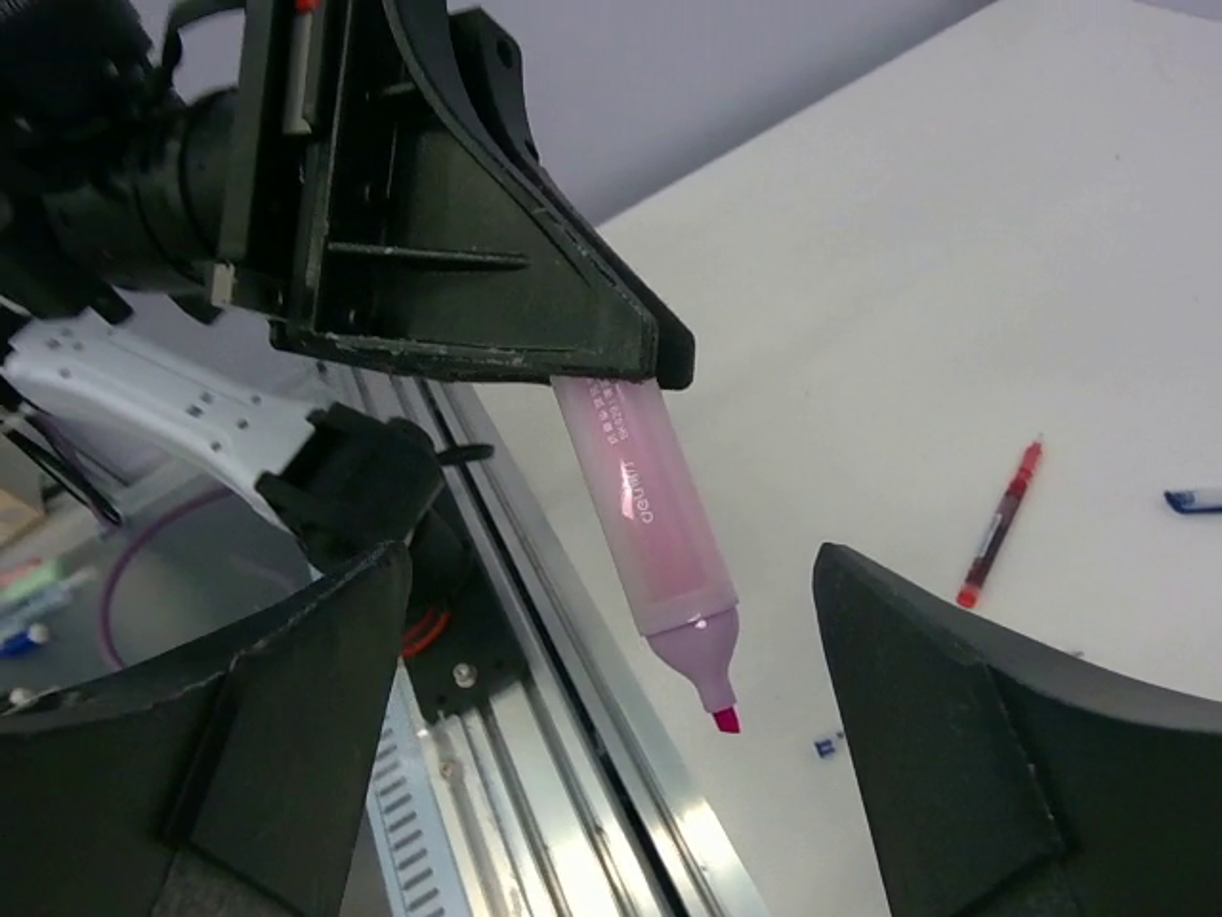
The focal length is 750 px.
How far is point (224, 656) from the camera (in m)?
0.090
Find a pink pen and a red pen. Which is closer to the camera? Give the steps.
Pink pen: at (680, 593), depth ≈ 15.9 cm
Red pen: at (1020, 482), depth ≈ 42.4 cm
Depths: 15.9 < 42.4
Closer to the camera: pink pen
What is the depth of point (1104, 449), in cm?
42.7
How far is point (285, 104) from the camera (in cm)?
17.5
